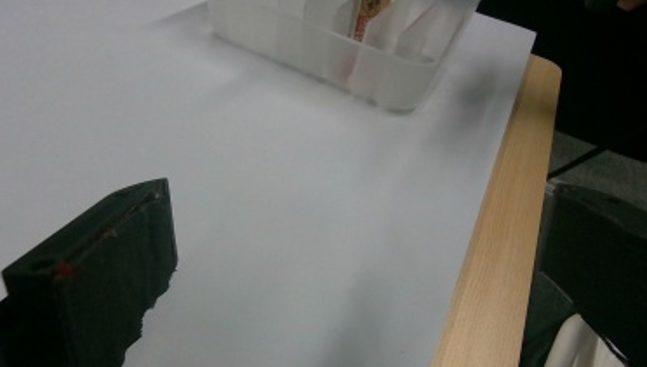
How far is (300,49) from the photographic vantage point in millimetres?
319

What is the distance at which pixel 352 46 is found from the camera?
29.1cm

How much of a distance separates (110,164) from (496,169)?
0.293 m

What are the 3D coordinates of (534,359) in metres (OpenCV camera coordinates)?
(0.144, 0.120, 0.255)

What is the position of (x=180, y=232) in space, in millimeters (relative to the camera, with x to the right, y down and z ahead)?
(-80, 27, 209)

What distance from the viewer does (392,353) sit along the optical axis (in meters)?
0.181

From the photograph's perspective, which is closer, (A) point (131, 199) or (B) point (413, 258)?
(A) point (131, 199)

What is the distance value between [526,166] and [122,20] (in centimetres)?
39.9

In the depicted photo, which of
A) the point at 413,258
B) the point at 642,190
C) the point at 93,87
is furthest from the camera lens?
the point at 642,190

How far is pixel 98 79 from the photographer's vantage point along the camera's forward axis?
0.292 meters

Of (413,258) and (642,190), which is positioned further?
(642,190)

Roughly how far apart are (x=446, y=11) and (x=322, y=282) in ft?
0.995

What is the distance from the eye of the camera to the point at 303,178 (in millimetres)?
253

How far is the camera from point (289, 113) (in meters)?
0.299

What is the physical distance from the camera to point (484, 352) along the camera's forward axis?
8.14 inches

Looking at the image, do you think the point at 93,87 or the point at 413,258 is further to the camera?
the point at 93,87

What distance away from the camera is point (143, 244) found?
7.8 centimetres

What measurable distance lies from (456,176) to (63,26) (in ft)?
1.193

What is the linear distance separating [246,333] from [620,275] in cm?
15.2

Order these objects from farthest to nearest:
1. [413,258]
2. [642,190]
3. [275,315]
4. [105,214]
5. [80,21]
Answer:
[642,190] → [80,21] → [413,258] → [275,315] → [105,214]

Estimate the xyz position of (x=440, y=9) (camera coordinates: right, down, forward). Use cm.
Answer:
(11.6, -17.1, 37.1)

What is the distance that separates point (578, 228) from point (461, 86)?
0.329m

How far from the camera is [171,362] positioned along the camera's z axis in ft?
0.535
